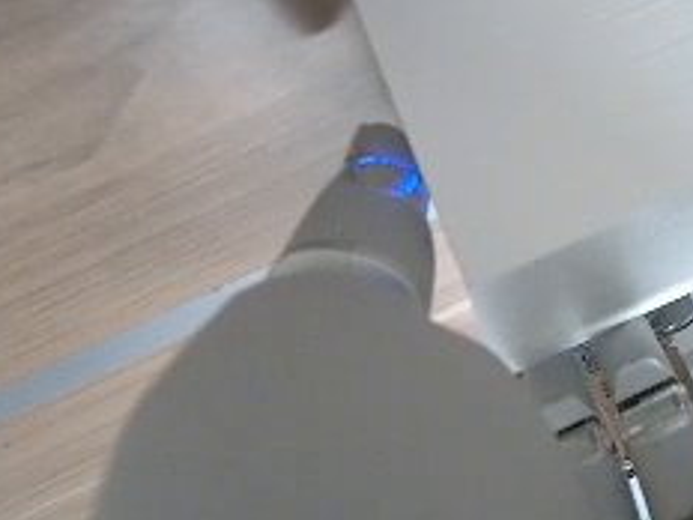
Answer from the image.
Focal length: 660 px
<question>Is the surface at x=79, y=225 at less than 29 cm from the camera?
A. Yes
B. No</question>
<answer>A.</answer>
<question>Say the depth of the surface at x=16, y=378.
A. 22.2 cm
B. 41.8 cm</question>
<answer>A.</answer>
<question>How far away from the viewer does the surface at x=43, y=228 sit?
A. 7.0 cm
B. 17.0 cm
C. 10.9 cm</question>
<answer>B.</answer>
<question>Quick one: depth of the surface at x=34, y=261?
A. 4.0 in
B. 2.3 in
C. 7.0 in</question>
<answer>C.</answer>
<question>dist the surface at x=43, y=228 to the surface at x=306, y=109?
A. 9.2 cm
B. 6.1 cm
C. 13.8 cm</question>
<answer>B.</answer>
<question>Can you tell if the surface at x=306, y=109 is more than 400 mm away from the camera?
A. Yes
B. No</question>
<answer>B.</answer>
